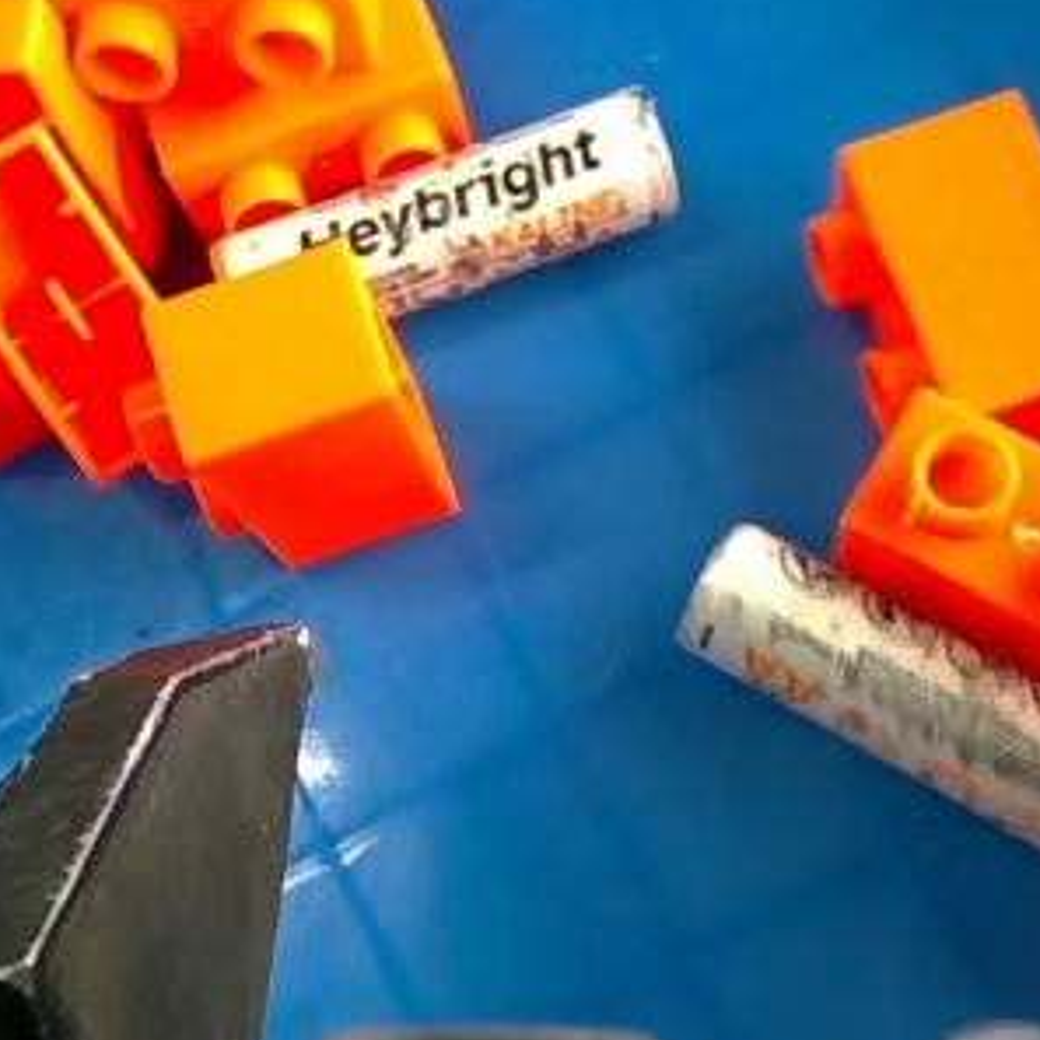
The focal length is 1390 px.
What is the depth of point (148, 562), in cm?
14.1
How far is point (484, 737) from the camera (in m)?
0.133
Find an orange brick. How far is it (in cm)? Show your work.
Location: (295, 411)
Edge pixels: (179, 452), (407, 371)
Span in the image = √((407 - 179)² + (452 - 371)²) = 242 px
Actual span ≈ 2.0 cm
Distance = focal length × actual span / span in the image = 1390 × 2.0 / 242 = 11.5 cm
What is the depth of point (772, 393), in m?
0.142
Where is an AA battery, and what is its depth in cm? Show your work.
Location: (1013, 751)
Edge pixels: (899, 768), (966, 645)
Span in the image = √((966 - 899)² + (768 - 645)²) = 140 px
Actual span ≈ 1.3 cm
Distance = focal length × actual span / span in the image = 1390 × 1.3 / 140 = 12.9 cm
